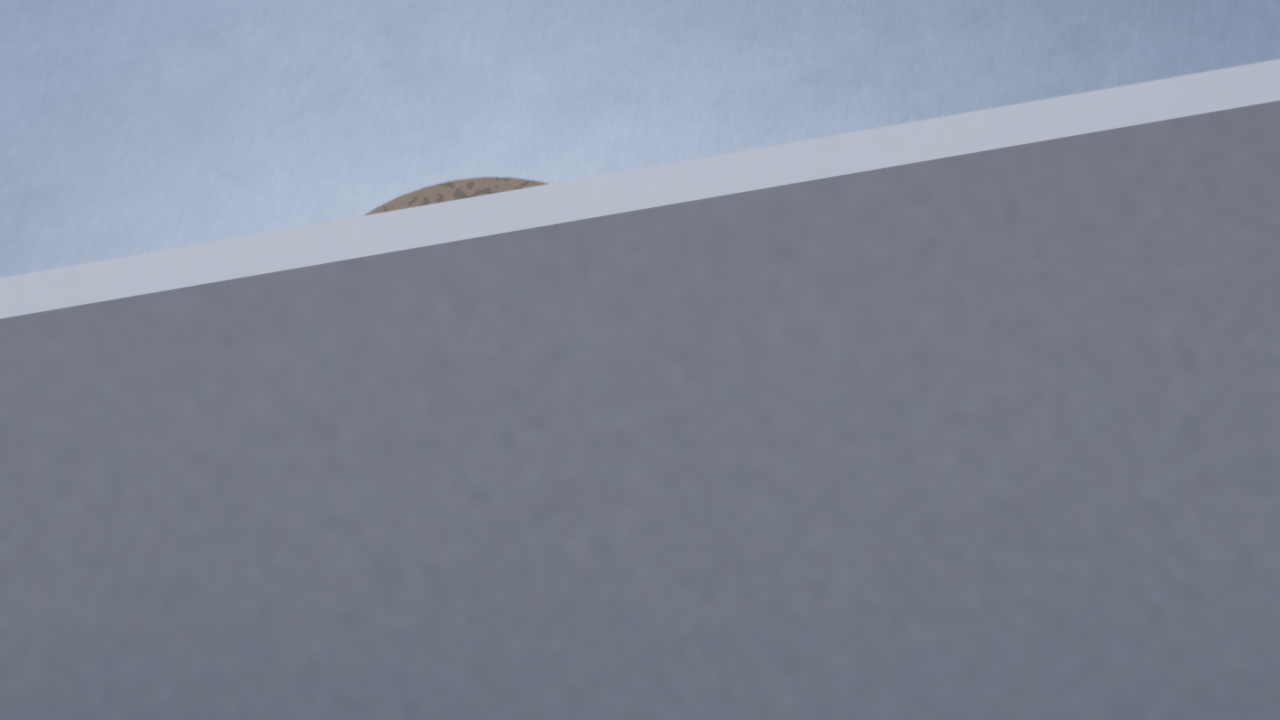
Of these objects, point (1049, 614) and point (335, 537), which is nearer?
point (335, 537)

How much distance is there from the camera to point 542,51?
6.910 ft

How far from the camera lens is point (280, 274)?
37.5cm

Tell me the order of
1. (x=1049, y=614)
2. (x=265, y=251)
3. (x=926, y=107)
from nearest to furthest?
(x=265, y=251)
(x=1049, y=614)
(x=926, y=107)

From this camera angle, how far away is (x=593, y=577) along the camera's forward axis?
1.410ft

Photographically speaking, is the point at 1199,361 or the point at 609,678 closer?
the point at 1199,361

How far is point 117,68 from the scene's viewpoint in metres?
2.170

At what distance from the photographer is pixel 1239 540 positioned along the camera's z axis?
0.440 m

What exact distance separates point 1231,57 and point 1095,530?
5.303 ft

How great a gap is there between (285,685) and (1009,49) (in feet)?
5.417

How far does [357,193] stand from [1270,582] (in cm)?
160.8

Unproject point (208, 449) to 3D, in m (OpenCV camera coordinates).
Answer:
(-0.067, 0.014, 0.399)

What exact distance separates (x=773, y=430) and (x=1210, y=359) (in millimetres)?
70

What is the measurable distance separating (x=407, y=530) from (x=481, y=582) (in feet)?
0.060

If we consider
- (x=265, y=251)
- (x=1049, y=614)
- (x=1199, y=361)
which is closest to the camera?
(x=265, y=251)

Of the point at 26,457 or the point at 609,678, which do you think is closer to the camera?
the point at 26,457

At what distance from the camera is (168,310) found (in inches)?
14.88

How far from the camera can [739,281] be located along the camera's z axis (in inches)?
15.16

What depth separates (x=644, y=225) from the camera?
1.232 ft

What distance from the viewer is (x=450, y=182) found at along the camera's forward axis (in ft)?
1.534

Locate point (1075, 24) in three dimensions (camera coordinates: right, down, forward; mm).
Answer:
(346, -266, 2036)

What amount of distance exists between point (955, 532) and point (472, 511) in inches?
3.22

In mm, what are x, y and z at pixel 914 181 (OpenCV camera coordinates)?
(40, -26, 375)
